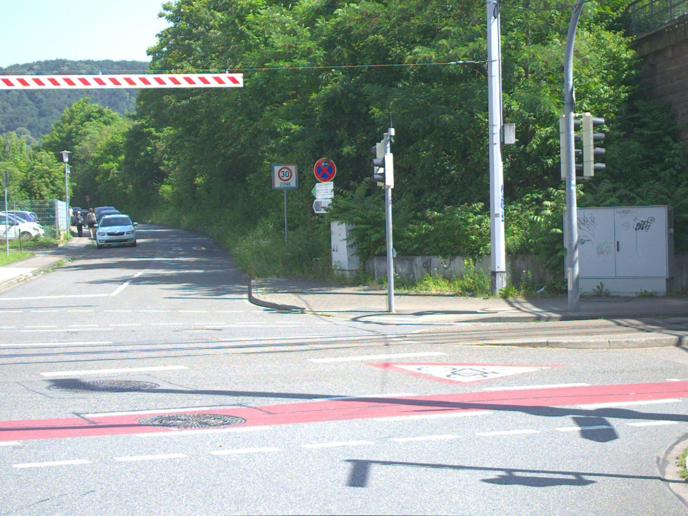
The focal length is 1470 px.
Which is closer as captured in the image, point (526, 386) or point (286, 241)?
point (526, 386)

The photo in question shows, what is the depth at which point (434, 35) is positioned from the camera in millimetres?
36211

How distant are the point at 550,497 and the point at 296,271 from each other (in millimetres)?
27258

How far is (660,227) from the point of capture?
28666mm

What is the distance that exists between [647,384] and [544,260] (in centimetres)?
1583

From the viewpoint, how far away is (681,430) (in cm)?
1169

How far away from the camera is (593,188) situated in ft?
98.5

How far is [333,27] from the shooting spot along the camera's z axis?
35.1 metres

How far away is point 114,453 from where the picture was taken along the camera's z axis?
10226 millimetres

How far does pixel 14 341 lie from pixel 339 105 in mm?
16238

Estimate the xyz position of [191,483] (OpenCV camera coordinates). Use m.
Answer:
(-0.94, 1.39, 9.15)

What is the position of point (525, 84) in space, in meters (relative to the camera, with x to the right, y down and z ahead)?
(3.81, -3.62, 31.01)

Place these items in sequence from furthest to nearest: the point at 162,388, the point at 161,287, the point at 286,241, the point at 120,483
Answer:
1. the point at 286,241
2. the point at 161,287
3. the point at 162,388
4. the point at 120,483

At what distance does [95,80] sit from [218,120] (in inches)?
1074

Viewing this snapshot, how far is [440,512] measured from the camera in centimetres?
825

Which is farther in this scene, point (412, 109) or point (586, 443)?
point (412, 109)

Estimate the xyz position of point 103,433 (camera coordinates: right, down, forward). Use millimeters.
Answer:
(-1824, 1325, 11188)

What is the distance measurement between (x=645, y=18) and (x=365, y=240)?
9651 mm

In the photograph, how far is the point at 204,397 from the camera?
524 inches

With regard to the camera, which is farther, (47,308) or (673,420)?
(47,308)

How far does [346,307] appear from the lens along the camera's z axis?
1113 inches

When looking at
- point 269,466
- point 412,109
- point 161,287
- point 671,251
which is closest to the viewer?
point 269,466

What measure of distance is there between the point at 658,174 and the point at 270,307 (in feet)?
30.5
